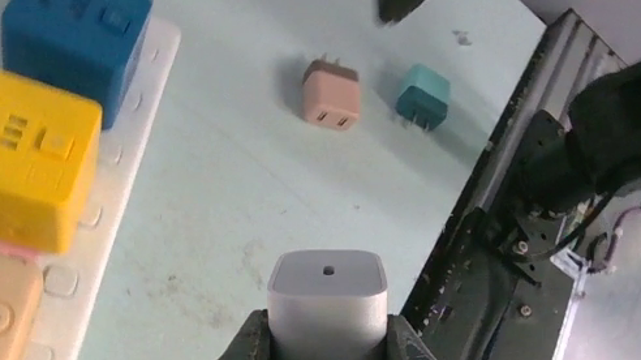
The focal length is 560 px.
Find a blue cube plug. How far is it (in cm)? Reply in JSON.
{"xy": [425, 86], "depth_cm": 48.9}
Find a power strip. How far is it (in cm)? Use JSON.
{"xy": [72, 269], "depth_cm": 29.6}
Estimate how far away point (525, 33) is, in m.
0.650
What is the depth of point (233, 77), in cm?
42.9
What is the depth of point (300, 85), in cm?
45.7
